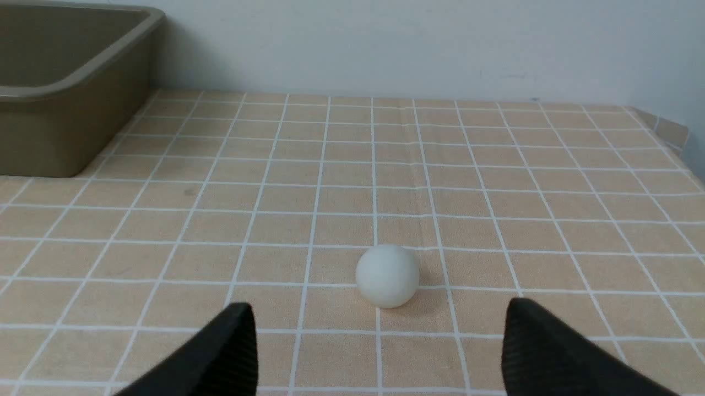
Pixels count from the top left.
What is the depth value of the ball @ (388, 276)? 297 mm.
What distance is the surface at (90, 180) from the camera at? 426 mm.
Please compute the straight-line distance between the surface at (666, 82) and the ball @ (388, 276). 464 mm.
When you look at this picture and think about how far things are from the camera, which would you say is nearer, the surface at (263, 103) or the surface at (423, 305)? The surface at (423, 305).
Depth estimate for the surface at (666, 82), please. 569 mm.
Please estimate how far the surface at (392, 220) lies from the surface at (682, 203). 249 mm.
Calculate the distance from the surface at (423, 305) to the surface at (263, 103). 334 mm.
